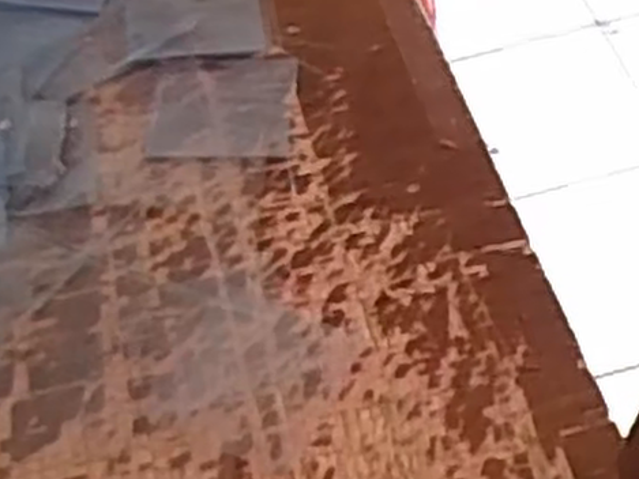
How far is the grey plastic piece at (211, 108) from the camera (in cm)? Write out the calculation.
Edge pixels: (153, 106), (291, 106)
Real size ≈ 4.5 cm
Size in pixels = 291 − 153 = 138 px
Focal length ≈ 1080 px
Distance = focal length × real size ÷ size in pixels = 1080 × 4.5 ÷ 138 = 35.2 cm
